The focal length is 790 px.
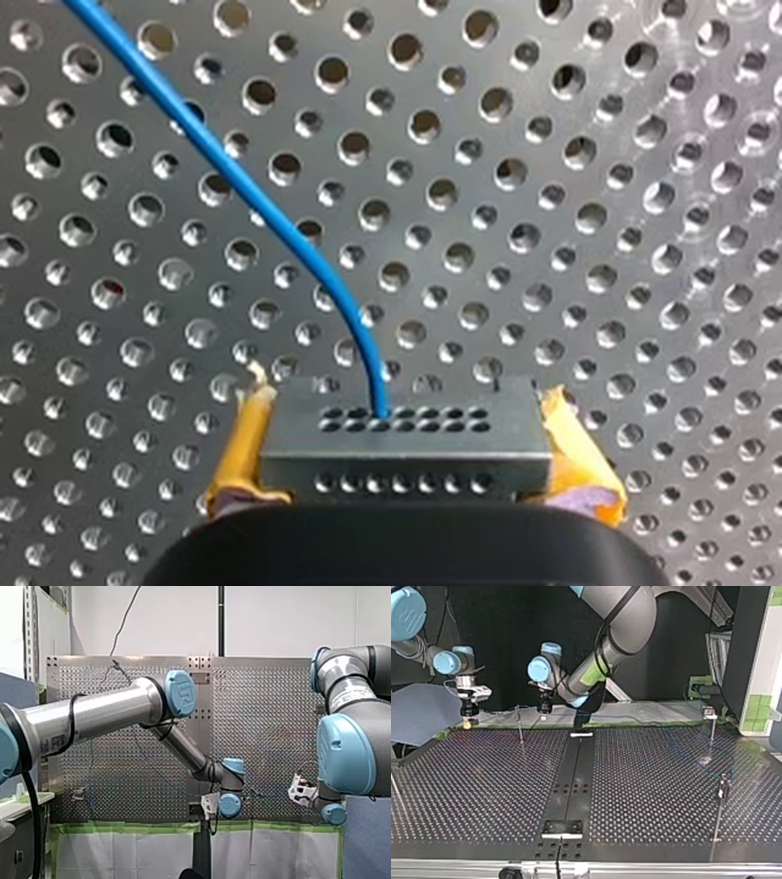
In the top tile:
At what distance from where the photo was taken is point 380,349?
9.57 inches

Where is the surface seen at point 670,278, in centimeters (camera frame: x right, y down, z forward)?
(8.6, -0.4, 24.3)

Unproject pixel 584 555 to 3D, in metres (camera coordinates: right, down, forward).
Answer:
(0.020, 0.027, 0.080)

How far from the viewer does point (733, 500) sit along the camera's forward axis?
28.1cm

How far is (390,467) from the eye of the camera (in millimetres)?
110

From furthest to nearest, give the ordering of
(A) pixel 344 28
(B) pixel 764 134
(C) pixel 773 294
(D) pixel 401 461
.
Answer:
(C) pixel 773 294
(B) pixel 764 134
(A) pixel 344 28
(D) pixel 401 461

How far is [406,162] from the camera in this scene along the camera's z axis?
0.734ft

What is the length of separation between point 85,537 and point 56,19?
16.4cm

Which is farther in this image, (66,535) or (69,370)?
(66,535)

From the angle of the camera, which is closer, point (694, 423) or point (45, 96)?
point (45, 96)

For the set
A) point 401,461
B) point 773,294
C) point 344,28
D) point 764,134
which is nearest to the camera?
point 401,461

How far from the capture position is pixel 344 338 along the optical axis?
24.1 centimetres

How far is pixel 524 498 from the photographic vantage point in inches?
4.38

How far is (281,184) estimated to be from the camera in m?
0.219

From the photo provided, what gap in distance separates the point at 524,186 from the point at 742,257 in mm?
74

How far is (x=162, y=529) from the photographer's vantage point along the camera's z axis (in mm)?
264

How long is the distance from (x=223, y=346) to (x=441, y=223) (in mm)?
75

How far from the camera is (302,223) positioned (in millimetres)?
231

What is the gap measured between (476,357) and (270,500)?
0.144 meters

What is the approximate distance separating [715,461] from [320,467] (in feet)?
0.679

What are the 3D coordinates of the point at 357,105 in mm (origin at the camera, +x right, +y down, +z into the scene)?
(-9, -50, 213)

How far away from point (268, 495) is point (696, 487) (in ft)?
0.696

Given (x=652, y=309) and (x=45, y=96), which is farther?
(x=652, y=309)
